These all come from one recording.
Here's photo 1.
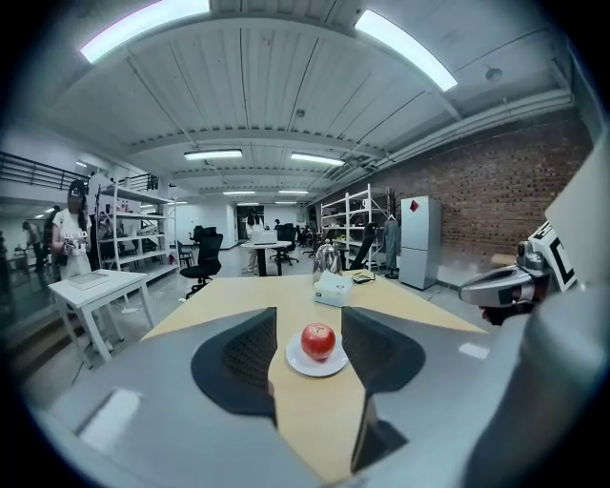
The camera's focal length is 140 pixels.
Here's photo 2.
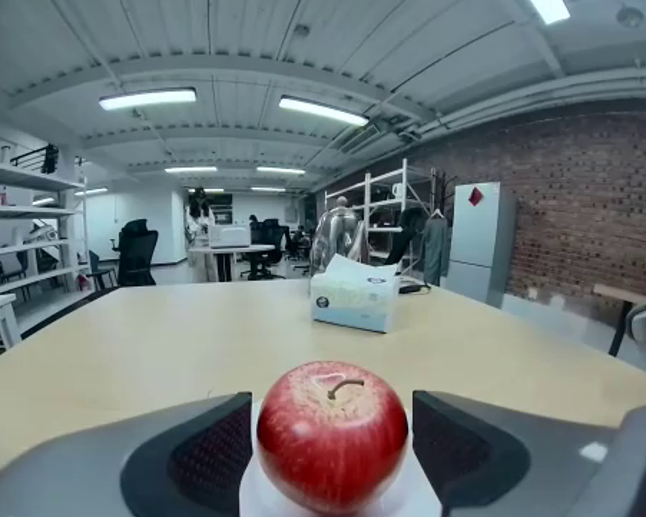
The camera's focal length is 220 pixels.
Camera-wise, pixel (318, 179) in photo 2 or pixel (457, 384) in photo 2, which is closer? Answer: Pixel (457, 384) in photo 2
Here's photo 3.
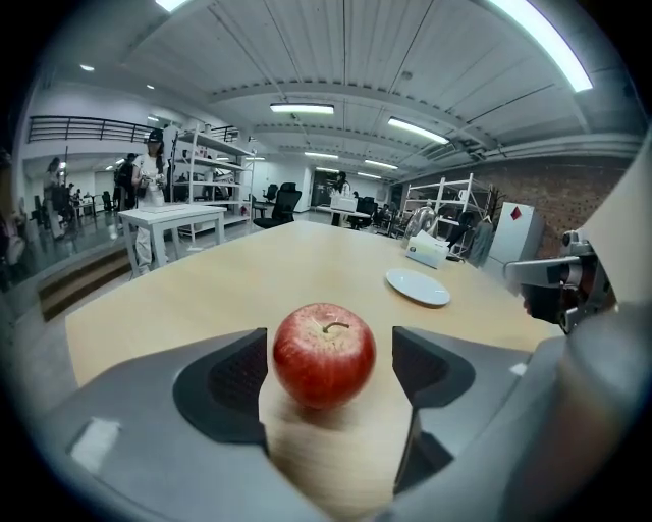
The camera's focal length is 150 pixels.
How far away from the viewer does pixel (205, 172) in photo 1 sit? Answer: 11 ft
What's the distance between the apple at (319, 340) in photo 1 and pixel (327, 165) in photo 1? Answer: 14 ft
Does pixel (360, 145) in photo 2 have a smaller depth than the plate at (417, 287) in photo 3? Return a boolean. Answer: False
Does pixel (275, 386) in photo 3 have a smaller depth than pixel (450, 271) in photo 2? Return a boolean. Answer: True
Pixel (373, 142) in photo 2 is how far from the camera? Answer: 12 ft
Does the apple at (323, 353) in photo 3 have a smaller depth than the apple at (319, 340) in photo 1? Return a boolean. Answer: True
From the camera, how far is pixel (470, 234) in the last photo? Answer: 8 ft
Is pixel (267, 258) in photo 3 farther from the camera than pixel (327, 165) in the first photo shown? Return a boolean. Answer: False
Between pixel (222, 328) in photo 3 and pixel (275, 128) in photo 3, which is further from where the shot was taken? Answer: Pixel (275, 128) in photo 3
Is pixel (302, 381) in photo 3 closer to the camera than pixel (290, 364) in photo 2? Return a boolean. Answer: True
